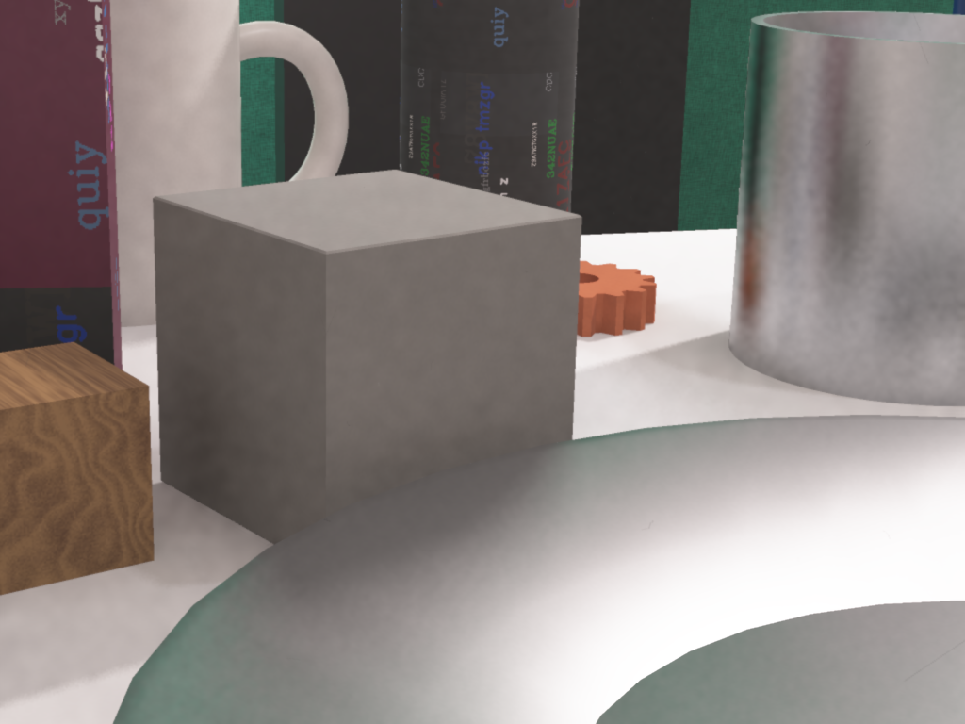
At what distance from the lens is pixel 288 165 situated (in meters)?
2.326

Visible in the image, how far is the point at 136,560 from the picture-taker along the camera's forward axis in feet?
0.996

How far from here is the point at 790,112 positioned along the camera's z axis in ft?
1.341

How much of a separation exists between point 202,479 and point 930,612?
138mm

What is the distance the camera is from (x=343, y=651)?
0.242 meters

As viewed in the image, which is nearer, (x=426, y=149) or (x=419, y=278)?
(x=419, y=278)

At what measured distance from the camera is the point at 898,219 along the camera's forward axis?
0.397 m

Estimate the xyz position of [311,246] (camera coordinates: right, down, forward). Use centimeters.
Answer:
(-2.9, -1.9, 28.9)

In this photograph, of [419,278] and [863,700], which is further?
[419,278]

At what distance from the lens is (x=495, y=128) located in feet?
1.638

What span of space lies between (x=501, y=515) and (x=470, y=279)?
0.045 meters

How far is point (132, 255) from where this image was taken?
451 mm

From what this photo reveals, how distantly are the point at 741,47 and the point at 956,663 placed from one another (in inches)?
112.64

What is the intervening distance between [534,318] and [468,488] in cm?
4.0

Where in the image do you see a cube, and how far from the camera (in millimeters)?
[355, 338], 294 millimeters

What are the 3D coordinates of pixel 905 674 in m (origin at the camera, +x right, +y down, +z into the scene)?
(0.064, 0.047, 0.261)

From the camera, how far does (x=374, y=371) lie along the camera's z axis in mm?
298

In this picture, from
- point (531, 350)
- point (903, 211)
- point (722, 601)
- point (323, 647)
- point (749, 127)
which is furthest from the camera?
point (749, 127)
